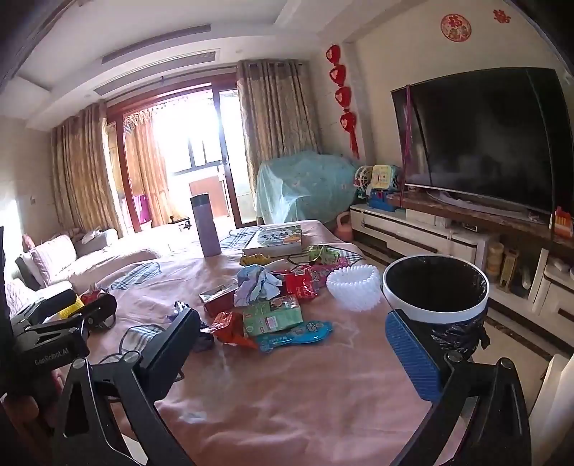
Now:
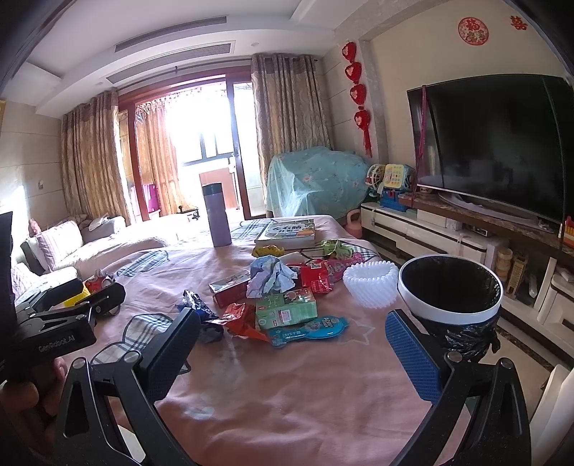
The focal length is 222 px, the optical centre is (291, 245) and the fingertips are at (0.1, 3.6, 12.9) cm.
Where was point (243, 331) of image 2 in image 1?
[232, 339]
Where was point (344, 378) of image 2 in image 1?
[329, 380]
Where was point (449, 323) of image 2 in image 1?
[435, 323]
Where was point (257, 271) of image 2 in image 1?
[243, 280]
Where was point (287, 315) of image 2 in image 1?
[274, 322]
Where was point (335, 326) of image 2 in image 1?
[319, 330]
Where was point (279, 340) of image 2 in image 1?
[266, 346]
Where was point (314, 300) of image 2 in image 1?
[298, 306]
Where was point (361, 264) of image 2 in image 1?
[343, 269]
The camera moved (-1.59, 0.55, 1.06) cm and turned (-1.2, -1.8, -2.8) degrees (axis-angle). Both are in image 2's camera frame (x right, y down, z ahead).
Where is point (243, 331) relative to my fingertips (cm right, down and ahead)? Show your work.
Match in image 1: (232, 339)
Lens distortion: small
Corrected for the turn = (232, 339) rotated by (1.2, 1.8, 2.8) degrees = (236, 330)
Parallax in x = 236 - 243 = -7 px, too small to triangulate
Depth by eye ~ 25.5 cm
Right of the camera ~ -5.9 cm
Down from the camera ~ 10.6 cm
Offset = (right, down, depth) - fingertips = (-5.9, 10.6, 25.5) - (0.1, 3.6, 12.9) = (-6.0, 7.0, 12.6) cm
Between the fingers? no
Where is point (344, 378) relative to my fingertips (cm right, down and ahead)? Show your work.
Match in image 1: (329, 380)
Lens distortion: too large to triangulate
Depth by eye ~ 20.7 cm
Right of the camera ~ 5.8 cm
Down from the camera ~ 14.6 cm
Offset = (right, down, depth) - fingertips = (5.8, 14.6, 20.7) - (0.1, 3.6, 12.9) = (5.7, 11.0, 7.8) cm
Between the fingers? no
